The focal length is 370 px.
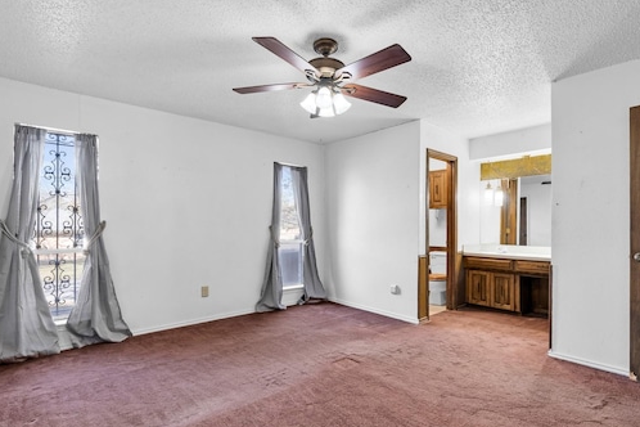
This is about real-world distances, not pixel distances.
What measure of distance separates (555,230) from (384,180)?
7.03 ft

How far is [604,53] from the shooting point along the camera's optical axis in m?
2.50

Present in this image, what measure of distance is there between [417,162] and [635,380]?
2.84m

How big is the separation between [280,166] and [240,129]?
716 millimetres

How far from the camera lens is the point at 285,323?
14.1 feet

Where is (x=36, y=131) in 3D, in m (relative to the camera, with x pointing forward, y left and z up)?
(3.59, 2.50, 0.72)

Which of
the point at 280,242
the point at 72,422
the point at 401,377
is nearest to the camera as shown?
the point at 72,422

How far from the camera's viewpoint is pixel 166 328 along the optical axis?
4168 millimetres

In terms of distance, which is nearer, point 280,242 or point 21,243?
point 21,243

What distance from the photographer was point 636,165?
2489 mm

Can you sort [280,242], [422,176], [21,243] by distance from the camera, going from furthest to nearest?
1. [280,242]
2. [422,176]
3. [21,243]

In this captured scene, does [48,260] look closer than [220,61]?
No

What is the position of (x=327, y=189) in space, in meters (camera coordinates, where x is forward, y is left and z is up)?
(5.63, -0.13, 0.35)

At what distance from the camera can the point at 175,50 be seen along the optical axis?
2.77 m

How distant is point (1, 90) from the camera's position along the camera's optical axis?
3454 millimetres

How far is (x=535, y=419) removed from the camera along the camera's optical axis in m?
2.03

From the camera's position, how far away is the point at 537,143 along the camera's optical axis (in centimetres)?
431

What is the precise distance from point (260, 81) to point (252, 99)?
0.53 m

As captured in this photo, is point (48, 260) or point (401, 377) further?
point (48, 260)

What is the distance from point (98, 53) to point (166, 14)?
0.89 m

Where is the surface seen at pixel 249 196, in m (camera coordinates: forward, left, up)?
(4.89, 0.88, 0.22)

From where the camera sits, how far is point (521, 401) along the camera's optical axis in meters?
2.25

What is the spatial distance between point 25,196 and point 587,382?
481 centimetres
